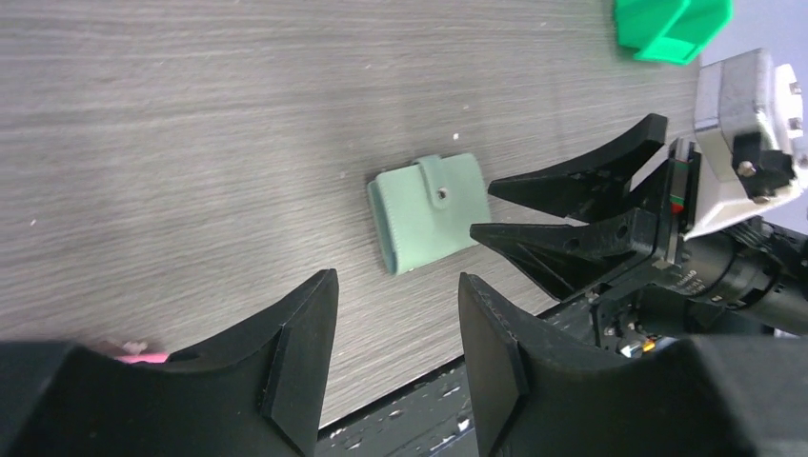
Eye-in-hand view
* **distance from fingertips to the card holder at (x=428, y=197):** 183 millimetres
